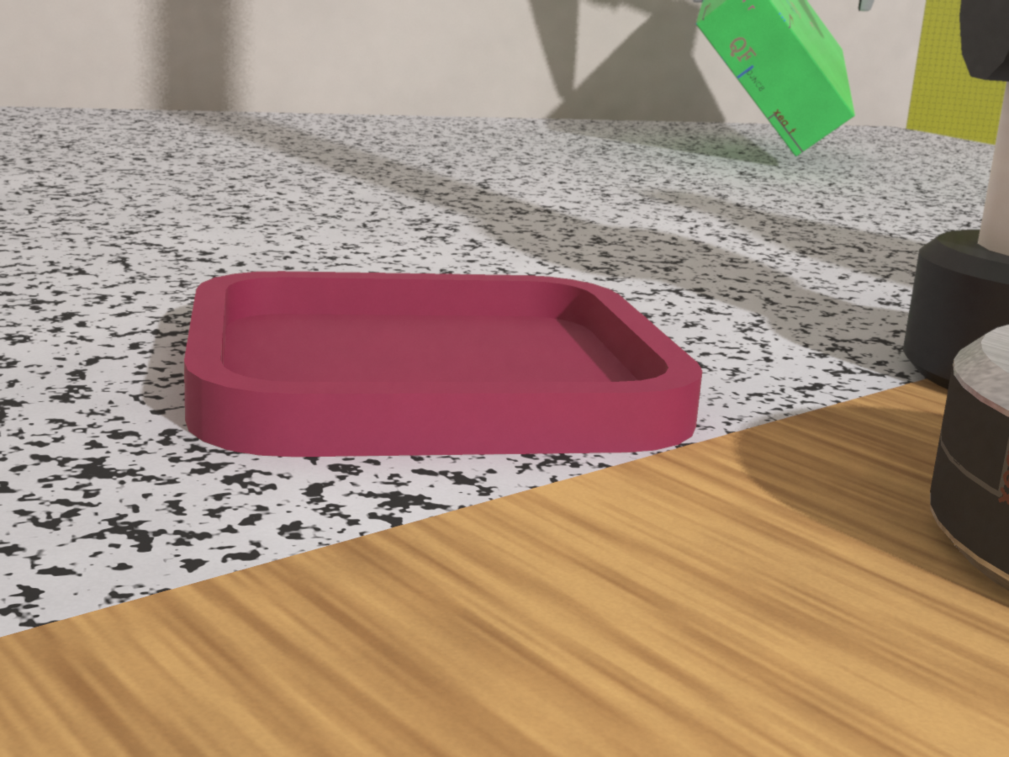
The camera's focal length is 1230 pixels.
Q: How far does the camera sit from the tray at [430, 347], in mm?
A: 314 millimeters
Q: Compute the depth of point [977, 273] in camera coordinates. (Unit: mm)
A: 301 millimeters
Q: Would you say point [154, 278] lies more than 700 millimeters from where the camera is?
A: nope
